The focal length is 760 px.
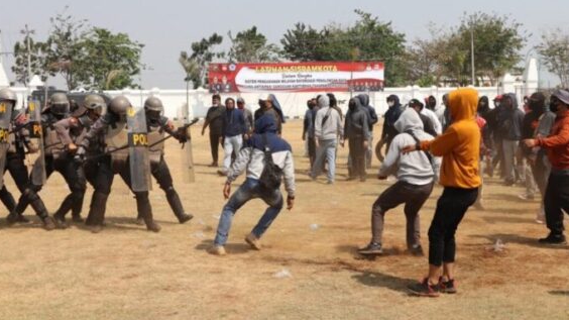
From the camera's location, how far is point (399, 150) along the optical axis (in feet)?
24.7

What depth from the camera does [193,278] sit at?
7237 mm

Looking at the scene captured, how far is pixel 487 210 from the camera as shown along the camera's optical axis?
11.3 meters

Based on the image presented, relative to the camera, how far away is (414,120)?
7623 mm

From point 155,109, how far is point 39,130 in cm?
152

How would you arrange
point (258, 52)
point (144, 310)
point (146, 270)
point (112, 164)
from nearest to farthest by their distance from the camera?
1. point (144, 310)
2. point (146, 270)
3. point (112, 164)
4. point (258, 52)

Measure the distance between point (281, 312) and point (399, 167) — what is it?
2.29m

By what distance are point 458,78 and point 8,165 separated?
50.5 metres

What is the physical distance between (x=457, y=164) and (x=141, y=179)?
4.62 meters

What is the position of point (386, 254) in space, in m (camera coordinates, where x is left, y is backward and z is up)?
(-1.11, -8.19, -1.03)

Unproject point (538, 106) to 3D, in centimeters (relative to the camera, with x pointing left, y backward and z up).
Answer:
(-358, -1064, 76)

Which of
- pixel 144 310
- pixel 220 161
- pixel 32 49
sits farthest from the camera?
pixel 32 49

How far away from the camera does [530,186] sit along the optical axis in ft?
40.7

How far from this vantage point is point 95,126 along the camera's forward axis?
9666 mm

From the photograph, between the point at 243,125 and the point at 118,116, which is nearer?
the point at 118,116

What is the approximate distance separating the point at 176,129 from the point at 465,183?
484cm

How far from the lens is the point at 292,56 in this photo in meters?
71.1

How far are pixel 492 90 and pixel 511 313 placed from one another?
43295mm

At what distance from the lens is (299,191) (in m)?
13.8

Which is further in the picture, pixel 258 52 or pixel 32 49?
pixel 258 52

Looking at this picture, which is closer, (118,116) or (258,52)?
(118,116)

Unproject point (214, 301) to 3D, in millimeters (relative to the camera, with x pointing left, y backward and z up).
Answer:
(594, -6440, -1198)

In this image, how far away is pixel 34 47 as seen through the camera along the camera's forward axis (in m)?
56.6
